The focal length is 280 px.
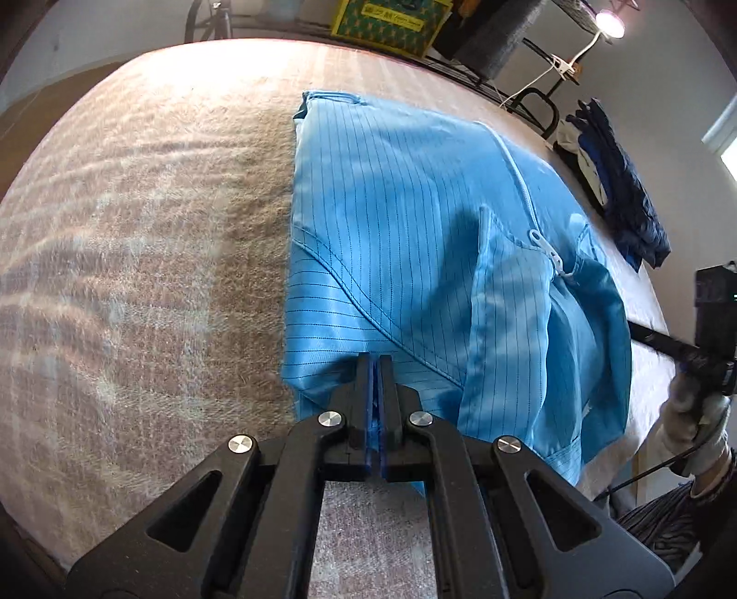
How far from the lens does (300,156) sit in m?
0.136

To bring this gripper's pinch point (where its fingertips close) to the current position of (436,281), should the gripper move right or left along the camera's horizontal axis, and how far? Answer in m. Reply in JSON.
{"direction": "right", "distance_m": 0.031}

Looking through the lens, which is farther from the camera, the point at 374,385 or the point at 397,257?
the point at 397,257

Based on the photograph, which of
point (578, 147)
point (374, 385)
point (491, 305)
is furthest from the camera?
point (578, 147)

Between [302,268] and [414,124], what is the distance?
13.9 centimetres

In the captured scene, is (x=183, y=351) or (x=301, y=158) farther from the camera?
(x=301, y=158)

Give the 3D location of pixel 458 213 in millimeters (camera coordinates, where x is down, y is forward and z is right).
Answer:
(-44, 148, 49)

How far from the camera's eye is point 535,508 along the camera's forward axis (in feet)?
0.132

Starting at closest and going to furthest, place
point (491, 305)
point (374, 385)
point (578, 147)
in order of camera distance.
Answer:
1. point (374, 385)
2. point (491, 305)
3. point (578, 147)

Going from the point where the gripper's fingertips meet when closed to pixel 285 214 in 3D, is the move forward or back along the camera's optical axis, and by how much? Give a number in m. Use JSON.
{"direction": "forward", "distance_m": 0.028}

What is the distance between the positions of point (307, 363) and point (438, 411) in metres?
0.058

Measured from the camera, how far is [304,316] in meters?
0.103

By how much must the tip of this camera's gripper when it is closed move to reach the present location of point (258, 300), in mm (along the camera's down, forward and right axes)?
(-31, 1, -55)

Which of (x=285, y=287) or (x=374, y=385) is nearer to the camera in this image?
(x=374, y=385)

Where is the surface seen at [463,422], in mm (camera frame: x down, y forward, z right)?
(53, 103, 38)

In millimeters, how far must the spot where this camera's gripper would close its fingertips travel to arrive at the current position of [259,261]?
78

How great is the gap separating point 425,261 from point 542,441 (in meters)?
0.116

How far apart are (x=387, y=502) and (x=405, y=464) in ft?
0.226

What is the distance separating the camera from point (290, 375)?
0.099 meters

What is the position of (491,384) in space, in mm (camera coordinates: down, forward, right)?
(38, 104, 50)

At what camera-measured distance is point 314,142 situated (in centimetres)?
14.1

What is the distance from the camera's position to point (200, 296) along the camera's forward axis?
122 mm

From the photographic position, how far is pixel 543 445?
11.4 centimetres

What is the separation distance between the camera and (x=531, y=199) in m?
0.183

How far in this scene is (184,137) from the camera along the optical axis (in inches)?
6.26

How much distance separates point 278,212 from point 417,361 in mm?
115

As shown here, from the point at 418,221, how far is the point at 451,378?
0.076m
